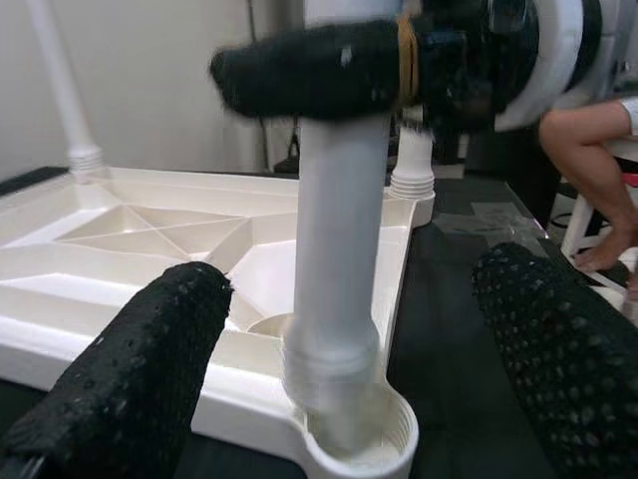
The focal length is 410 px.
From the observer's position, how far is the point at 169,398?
66mm

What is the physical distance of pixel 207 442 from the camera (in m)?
0.25

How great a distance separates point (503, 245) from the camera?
9.8cm

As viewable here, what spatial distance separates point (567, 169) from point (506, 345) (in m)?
1.12

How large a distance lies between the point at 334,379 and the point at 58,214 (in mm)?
479

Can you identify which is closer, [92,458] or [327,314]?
[92,458]

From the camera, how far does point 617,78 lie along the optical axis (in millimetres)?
168

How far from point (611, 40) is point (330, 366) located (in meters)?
0.18

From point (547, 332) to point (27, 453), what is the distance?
0.08 meters

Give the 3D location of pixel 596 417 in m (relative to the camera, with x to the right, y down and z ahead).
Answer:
(0.043, 0.027, 0.062)

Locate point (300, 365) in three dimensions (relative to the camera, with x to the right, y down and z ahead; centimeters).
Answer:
(-1.0, 6.1, 19.7)

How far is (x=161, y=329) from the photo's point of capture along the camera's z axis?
2.67 inches

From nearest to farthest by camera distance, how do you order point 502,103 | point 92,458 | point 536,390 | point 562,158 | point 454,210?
point 92,458 → point 536,390 → point 502,103 → point 454,210 → point 562,158

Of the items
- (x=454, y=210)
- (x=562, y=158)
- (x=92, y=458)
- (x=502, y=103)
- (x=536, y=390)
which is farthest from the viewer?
(x=562, y=158)

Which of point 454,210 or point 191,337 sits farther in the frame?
point 454,210

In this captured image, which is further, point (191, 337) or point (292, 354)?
point (292, 354)

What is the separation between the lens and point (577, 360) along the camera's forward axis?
0.216 feet

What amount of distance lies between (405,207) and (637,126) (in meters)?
0.81

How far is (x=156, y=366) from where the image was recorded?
0.208ft

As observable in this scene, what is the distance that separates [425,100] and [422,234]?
390mm

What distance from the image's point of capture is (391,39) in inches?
5.02

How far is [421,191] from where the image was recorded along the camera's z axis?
1.661ft

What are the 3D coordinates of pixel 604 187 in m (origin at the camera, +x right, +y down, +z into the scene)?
(0.714, -0.134, 1.001)
